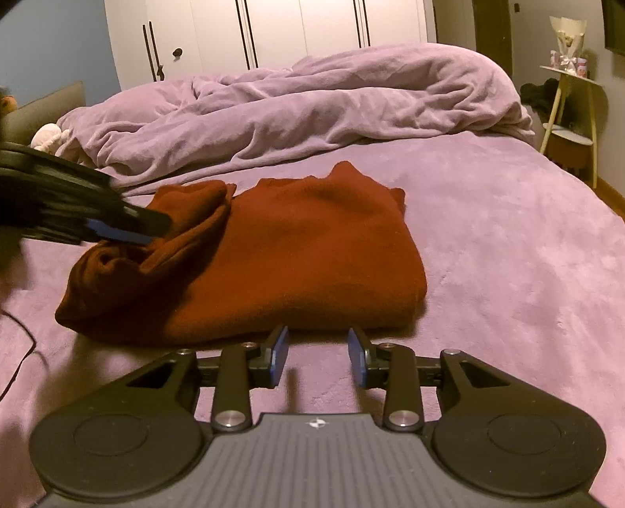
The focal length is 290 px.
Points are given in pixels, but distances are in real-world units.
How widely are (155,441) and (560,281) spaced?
0.903 ft

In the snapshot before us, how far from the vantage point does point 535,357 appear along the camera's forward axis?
0.140 m

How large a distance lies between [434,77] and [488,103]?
0.130 metres

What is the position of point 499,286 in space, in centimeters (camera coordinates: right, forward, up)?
(14.7, 19.6, -2.5)

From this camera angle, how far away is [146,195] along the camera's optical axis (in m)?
0.539

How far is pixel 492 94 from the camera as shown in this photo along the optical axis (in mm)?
466

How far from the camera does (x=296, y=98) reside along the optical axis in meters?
0.521

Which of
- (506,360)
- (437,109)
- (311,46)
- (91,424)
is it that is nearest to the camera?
(91,424)

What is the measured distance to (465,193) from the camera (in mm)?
316

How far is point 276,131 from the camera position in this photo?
1.666 ft

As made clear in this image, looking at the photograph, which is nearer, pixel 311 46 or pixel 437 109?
pixel 437 109

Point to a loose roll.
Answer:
[147,250]

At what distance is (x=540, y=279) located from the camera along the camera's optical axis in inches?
7.44

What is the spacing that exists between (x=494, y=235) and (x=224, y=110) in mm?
537

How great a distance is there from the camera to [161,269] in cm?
19.3

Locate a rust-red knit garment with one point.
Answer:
[289,250]

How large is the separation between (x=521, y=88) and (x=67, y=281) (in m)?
2.761

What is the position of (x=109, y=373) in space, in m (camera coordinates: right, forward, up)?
(-0.161, 0.178, -0.093)

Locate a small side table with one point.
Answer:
[568, 111]

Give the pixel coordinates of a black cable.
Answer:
(34, 343)

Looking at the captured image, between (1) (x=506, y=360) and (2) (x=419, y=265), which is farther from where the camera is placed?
(2) (x=419, y=265)

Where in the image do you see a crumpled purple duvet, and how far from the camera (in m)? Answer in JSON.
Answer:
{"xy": [314, 104], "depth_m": 0.506}
